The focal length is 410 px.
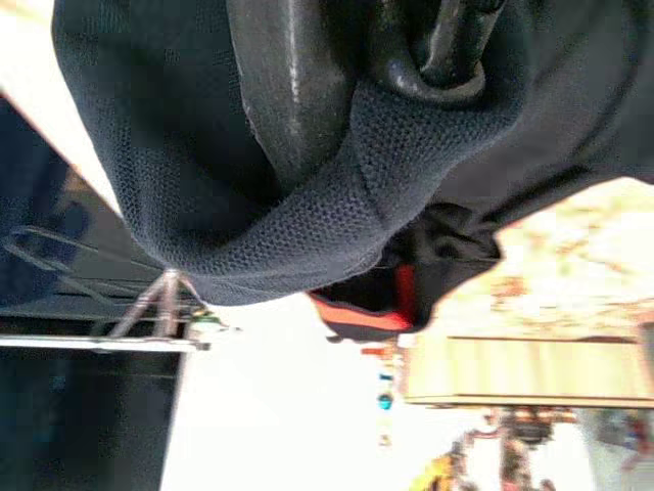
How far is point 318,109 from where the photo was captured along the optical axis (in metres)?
0.059

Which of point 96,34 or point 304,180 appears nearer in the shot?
point 304,180

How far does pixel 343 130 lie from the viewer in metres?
0.062

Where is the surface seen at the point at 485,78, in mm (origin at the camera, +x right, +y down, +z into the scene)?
(24, -26, 62)

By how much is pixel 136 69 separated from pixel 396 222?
6.8 centimetres

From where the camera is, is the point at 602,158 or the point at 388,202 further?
the point at 602,158

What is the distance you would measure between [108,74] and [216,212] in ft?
0.140

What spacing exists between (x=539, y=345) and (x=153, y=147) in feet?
4.080

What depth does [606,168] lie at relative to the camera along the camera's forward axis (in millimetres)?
245

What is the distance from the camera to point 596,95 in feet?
0.667

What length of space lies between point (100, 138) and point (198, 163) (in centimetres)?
2.2

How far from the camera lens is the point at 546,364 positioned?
110.5cm

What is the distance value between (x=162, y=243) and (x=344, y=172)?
0.118 feet

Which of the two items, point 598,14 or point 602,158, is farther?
point 602,158

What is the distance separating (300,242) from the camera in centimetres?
6.1

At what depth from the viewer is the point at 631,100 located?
8.04 inches

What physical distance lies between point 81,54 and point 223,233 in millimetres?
57

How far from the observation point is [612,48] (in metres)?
0.185

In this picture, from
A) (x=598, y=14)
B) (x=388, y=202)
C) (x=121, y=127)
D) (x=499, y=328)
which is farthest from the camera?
(x=499, y=328)

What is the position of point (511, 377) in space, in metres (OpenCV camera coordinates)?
(0.494, 0.336, 1.088)

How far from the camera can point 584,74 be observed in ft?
0.639

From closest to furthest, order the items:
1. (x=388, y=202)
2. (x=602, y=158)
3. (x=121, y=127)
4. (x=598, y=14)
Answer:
(x=388, y=202) < (x=121, y=127) < (x=598, y=14) < (x=602, y=158)

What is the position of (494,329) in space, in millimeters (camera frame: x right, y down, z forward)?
(360, 167, 879)
